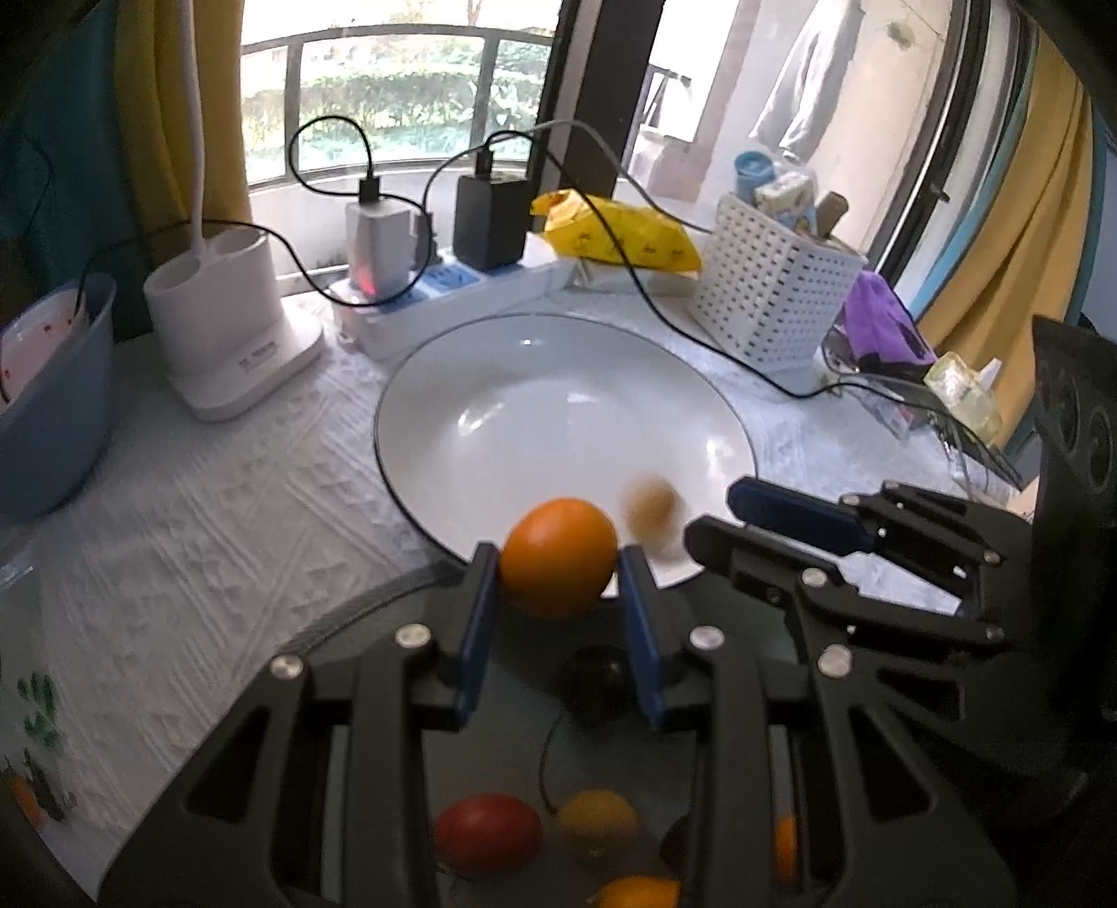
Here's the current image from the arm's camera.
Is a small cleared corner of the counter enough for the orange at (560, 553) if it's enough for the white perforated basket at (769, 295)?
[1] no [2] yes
2
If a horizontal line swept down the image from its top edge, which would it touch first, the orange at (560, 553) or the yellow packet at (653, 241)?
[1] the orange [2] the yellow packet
2
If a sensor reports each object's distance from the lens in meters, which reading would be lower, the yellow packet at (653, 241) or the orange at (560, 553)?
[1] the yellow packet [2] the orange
2
